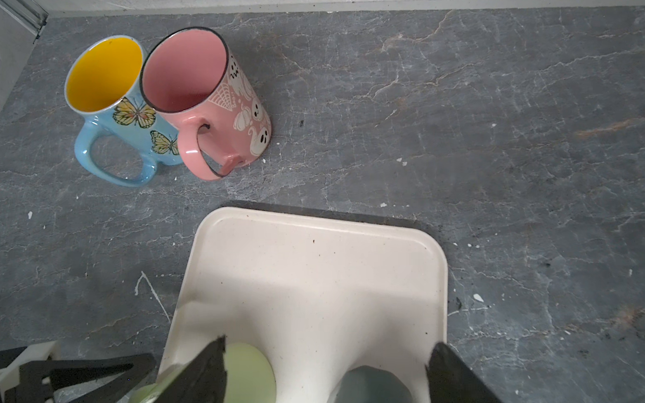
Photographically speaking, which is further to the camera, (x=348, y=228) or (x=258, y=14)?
(x=258, y=14)

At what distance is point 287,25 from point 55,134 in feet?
1.224

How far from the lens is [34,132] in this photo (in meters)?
0.429

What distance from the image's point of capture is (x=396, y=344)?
0.859 feet

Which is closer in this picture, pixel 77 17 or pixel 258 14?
pixel 258 14

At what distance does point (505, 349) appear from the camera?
247 millimetres

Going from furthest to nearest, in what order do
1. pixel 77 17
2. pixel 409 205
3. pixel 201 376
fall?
pixel 77 17 → pixel 409 205 → pixel 201 376

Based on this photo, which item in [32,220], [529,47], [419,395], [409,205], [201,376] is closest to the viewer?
[201,376]

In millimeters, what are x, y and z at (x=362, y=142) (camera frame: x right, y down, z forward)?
(47, -66, 328)

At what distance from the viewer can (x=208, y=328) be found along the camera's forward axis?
297mm

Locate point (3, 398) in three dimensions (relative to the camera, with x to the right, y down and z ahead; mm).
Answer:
(-205, 118, 187)

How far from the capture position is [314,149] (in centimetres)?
33.6

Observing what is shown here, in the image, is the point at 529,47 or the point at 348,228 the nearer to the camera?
the point at 348,228

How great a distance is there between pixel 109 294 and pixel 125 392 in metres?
0.163

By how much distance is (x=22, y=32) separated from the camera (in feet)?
1.732

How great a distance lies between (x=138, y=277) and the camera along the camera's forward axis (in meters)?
0.330

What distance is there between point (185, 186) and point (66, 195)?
174 millimetres

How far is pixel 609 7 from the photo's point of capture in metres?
0.321

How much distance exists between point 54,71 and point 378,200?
55.8 cm

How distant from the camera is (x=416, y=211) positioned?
295mm

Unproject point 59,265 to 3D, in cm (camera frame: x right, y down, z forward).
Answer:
(-32.5, 7.4, 35.4)

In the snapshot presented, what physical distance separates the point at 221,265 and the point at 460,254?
10.00 inches

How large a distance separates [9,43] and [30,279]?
1.459 feet
